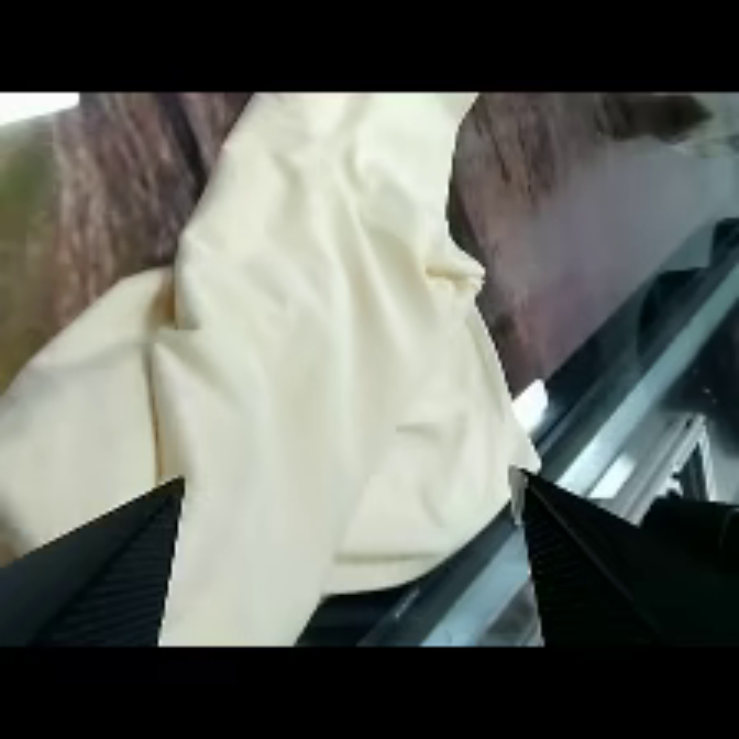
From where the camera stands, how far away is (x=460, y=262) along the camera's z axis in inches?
21.19

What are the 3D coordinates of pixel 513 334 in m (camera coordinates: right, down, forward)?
(0.130, -0.037, 0.613)

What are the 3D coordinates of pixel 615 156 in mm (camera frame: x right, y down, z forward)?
(251, -209, 733)

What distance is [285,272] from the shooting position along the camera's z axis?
42.2cm

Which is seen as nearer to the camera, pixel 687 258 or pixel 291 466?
pixel 291 466

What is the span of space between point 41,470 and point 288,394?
145 millimetres

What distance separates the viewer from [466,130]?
0.561 metres

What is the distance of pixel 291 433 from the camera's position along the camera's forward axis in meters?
0.436

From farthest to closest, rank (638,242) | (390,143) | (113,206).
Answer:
(638,242)
(390,143)
(113,206)

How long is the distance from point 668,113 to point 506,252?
1.143 ft

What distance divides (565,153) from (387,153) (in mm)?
244

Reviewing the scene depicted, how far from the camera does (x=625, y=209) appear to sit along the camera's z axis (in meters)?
0.751

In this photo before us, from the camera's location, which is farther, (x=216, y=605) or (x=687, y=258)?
(x=687, y=258)

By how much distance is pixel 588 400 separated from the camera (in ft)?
2.366

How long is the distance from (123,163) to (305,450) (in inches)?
7.08

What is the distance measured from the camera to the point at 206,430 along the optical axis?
39.0cm

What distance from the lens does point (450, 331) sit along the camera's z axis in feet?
1.758

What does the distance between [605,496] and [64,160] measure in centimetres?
56.3

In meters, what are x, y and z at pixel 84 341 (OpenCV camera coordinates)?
(-0.112, -0.018, 0.342)

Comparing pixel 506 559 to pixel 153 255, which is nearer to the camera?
pixel 153 255

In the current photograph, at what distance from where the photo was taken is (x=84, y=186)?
1.125 ft

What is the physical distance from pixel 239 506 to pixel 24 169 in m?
0.188

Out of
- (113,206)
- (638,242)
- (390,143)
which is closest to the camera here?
(113,206)
